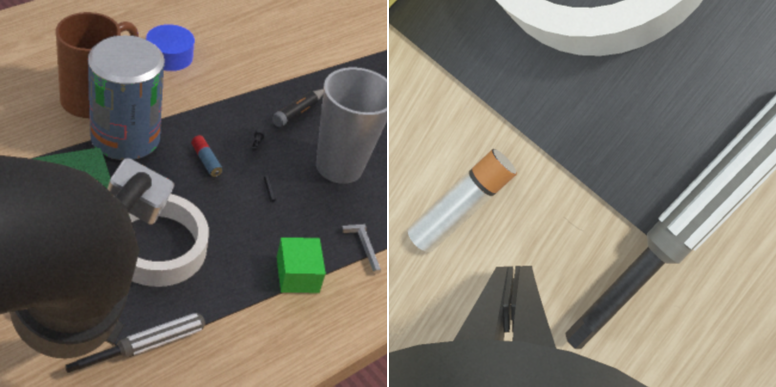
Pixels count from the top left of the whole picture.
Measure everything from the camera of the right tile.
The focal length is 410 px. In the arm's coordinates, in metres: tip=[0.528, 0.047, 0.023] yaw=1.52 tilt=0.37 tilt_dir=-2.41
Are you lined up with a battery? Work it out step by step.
Battery: pixel (462, 201)
Where the gripper would land: (527, 267)
Gap right in the image ≈ -0.021 m
Gap up in the image ≈ 0.029 m
Image right, in the arm's axes = (cos(yaw), sin(yaw)) = (cos(1.52), sin(1.52)) = (0.051, 0.999)
Image up, in the arm's axes = (-sin(yaw), cos(yaw)) = (-0.999, 0.051)
Move = gap right × image right + gap up × image up = -0.021 × (0.051, 0.999) + 0.029 × (-0.999, 0.051) = (-0.030, -0.019) m
New position = tip + move = (0.528, 0.047) + (-0.030, -0.019) = (0.498, 0.028) m
Distance to move = √((-0.030)² + (-0.019)²) = 0.036 m
Lined up (within 0.02 m)? 0.036 ≥ 0.02, so no
